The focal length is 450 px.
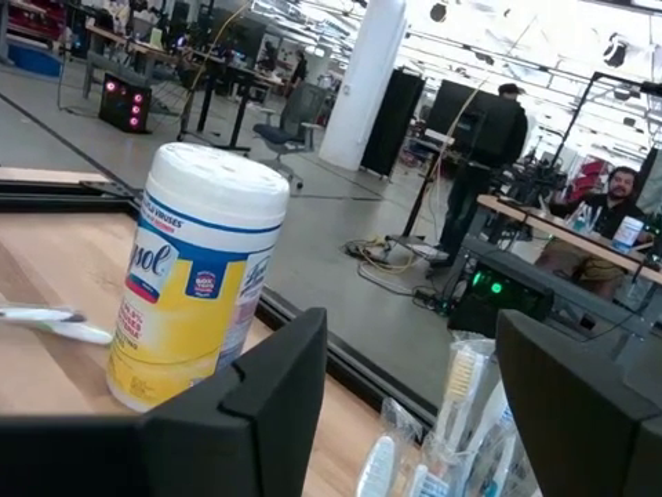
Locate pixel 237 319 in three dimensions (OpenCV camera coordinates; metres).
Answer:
(-0.075, 0.058, 0.375)

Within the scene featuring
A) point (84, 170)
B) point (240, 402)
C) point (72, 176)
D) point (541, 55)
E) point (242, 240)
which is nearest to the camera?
point (240, 402)

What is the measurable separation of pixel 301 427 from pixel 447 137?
3671mm

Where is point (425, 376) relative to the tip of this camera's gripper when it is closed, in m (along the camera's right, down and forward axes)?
(0.476, 0.649, 2.207)

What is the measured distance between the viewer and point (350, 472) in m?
0.391

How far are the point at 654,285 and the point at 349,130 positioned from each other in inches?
164.96

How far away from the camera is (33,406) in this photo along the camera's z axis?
0.361 metres

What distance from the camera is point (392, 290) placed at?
3.244 m

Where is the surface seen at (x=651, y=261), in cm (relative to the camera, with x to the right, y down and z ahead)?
(198.6, 8.1, 260.9)

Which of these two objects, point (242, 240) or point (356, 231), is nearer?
point (242, 240)

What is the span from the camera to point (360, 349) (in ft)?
7.697

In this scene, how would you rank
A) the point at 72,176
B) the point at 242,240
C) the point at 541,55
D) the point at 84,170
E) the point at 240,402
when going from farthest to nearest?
the point at 541,55 → the point at 84,170 → the point at 72,176 → the point at 242,240 → the point at 240,402

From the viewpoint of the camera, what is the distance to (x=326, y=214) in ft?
14.792

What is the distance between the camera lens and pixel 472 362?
10.00 inches

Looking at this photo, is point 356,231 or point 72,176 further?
point 356,231

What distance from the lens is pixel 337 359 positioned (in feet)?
1.701

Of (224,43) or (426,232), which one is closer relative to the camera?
(426,232)

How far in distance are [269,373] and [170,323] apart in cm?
30.0

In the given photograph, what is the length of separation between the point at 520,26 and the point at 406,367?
4.580 metres

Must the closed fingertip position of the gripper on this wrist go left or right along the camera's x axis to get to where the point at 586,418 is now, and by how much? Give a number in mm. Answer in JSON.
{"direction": "right", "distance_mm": 20}

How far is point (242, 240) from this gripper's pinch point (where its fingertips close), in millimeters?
248

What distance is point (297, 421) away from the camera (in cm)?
8.1

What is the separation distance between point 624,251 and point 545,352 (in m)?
3.131

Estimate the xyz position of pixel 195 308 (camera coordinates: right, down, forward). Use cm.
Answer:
(-10.1, 4.5, 34.7)

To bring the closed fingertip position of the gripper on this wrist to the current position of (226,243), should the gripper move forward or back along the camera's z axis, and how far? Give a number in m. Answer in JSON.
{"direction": "forward", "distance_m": 0.226}

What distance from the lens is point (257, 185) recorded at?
1.109ft

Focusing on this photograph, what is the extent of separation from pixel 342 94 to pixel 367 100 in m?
0.330
